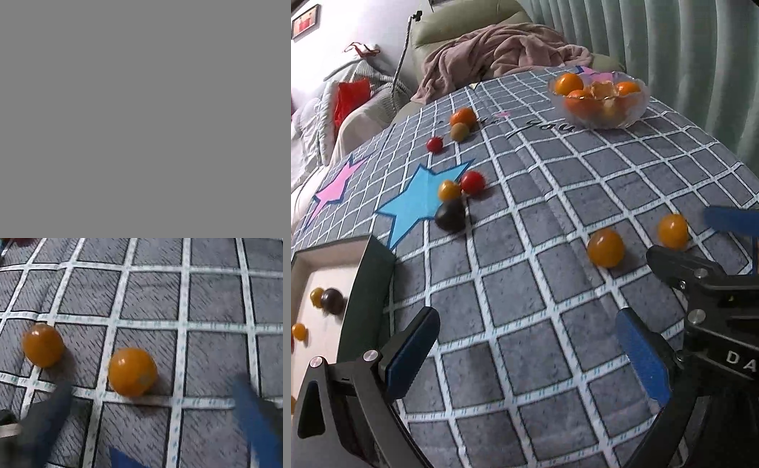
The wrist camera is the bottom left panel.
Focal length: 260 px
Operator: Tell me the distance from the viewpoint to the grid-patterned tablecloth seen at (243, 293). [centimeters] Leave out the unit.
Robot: 14.7
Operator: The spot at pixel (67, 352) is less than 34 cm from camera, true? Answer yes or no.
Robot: Yes.
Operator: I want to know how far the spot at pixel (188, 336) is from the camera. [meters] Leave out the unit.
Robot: 0.139
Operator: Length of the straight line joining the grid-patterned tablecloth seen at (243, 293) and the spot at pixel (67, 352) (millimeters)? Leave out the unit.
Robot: 111
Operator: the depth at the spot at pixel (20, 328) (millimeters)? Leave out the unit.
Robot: 153
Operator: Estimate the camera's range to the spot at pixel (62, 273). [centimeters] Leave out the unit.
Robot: 16.8
